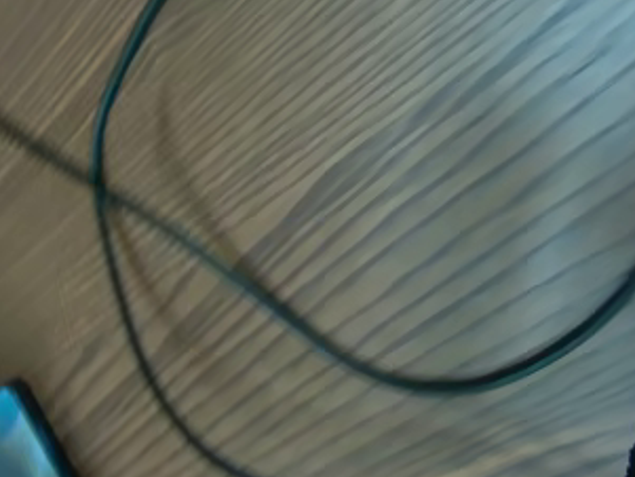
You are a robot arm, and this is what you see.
Comparing the surface at (x=545, y=178) and the surface at (x=287, y=102), the smaller distance from the camera belongs to the surface at (x=545, y=178).
From the viewpoint of this photo, the surface at (x=119, y=157) is 12 inches away.
The vector from the surface at (x=347, y=93) to the surface at (x=119, y=157) has a length of 5 inches.
The surface at (x=15, y=110) sits 13 inches from the camera.
The surface at (x=363, y=252) is at a depth of 10 inches.
The actual distance between the surface at (x=448, y=79) and the surface at (x=363, y=252) is close to 3 inches.
